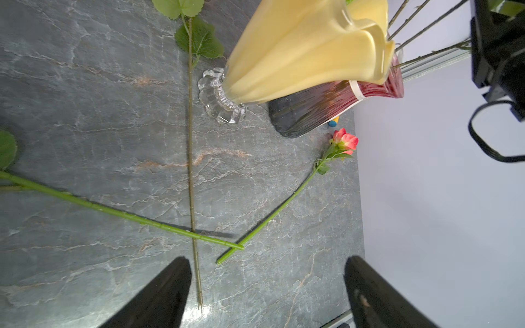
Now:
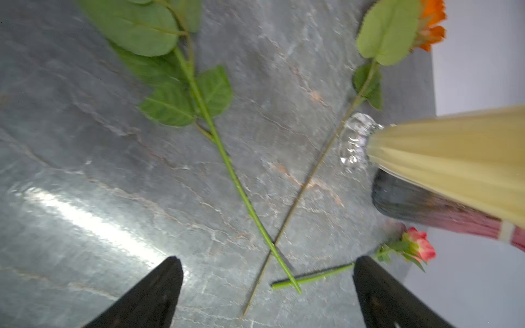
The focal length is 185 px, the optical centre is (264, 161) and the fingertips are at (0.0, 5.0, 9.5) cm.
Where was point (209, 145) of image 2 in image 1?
[29, 195]
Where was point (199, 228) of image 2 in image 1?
[82, 272]
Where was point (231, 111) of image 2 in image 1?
[34, 149]
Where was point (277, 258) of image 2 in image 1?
[203, 239]
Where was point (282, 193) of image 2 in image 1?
[169, 183]
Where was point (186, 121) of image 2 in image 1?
out of view
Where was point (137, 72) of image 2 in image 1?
out of view
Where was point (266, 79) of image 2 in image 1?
[60, 96]
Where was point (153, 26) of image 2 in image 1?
out of view
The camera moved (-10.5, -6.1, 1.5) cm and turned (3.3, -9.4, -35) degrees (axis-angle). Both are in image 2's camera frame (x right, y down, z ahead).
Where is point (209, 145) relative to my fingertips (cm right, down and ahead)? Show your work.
Same point in image 1: (29, 195)
Lens distortion: small
With the camera's turn undone = (29, 195) rotated by (-3.3, 9.4, 35) degrees = (111, 89)
Shift in x = 111 - 209 = -98 px
Pixels from centre = 111 - 264 = -153 px
Depth = (focal length * move right - pixels from centre * move ahead) / shift = (185 * (-10.5) - (-153) * 1.5) / (-98) = (-1942.5 - (-229.5)) / (-98) = -1713 / (-98) = 17.5 cm
Right of the camera = (x - centre x) * depth / focal length = (209 - 264) * 17.5 / 185 = -5.2 cm
Down from the camera = (y - centre y) * depth / focal length = (145 - 161) * 17.5 / 185 = -1.5 cm
Offset = (right, down, depth) - fingertips = (-5.2, -1.5, 17.5) - (0.0, 5.0, 9.5) = (-5.2, -6.5, 8.0) cm
Between the fingers? no
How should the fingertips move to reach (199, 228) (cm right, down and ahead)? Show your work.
Same point in image 1: (82, 272)
Lens distortion: small
With the camera's turn undone = (82, 272) rotated by (-3.3, 9.4, 35) degrees = (103, 167)
Shift in x = 103 - 199 = -96 px
Pixels from centre = 103 - 264 = -161 px
Depth = (focal length * move right - pixels from centre * move ahead) / shift = (185 * (-10.5) - (-161) * 1.5) / (-96) = (-1942.5 - (-241.5)) / (-96) = -1701 / (-96) = 17.7 cm
Right of the camera ≈ -6.3 cm
Down from the camera ≈ 6.0 cm
Offset = (right, down, depth) - fingertips = (-6.3, 6.0, 17.7) - (0.0, 5.0, 9.5) = (-6.3, 1.0, 8.2) cm
Between the fingers? no
